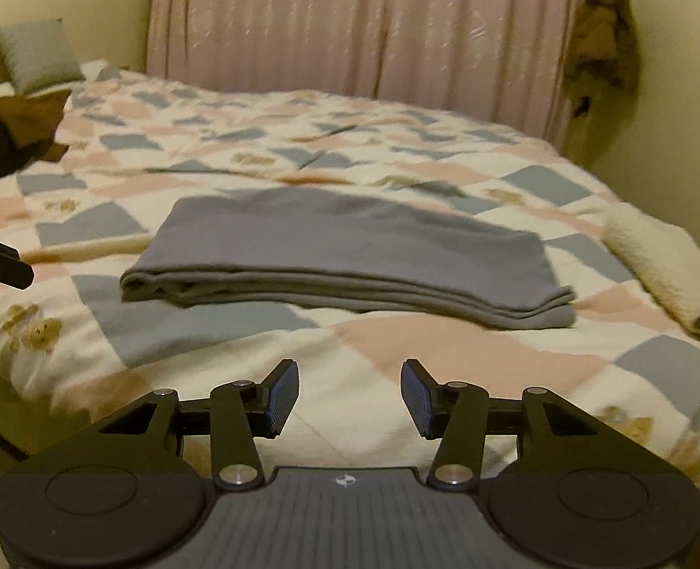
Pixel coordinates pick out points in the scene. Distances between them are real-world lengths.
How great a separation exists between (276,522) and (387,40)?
2.036 metres

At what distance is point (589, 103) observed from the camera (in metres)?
1.512

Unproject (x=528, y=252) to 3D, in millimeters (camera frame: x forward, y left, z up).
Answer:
(366, -196, 35)

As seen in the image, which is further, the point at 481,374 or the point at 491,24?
the point at 491,24

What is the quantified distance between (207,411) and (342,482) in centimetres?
4.2

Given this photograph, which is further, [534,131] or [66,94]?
[534,131]

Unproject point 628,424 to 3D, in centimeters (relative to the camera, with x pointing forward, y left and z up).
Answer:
(20.2, -21.3, -10.7)

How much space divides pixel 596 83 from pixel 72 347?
2.300 m

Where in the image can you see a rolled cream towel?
(666, 267)

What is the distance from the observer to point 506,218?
524mm

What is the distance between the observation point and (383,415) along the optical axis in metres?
0.210

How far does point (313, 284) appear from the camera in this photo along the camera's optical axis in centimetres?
27.3

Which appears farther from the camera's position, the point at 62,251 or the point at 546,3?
the point at 546,3

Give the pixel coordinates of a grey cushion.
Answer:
[34,54]

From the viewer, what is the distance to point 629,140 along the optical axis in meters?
1.449

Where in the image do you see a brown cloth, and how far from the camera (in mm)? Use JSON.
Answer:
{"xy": [603, 39], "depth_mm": 1145}

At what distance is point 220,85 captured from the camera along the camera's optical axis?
1.786 m

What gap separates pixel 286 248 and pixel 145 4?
231.9cm

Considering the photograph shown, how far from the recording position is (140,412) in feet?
0.227

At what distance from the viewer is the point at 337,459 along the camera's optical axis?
0.191 m
